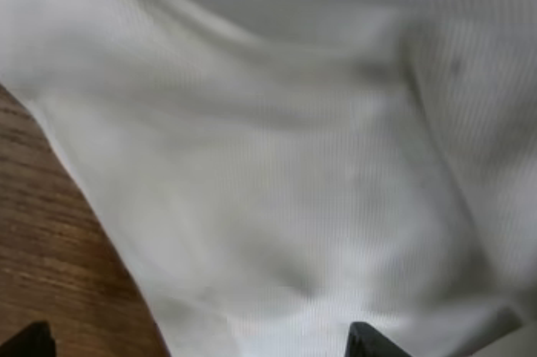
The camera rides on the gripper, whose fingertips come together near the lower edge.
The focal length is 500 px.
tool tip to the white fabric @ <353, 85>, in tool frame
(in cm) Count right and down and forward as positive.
2.5, -4.9, 0.8
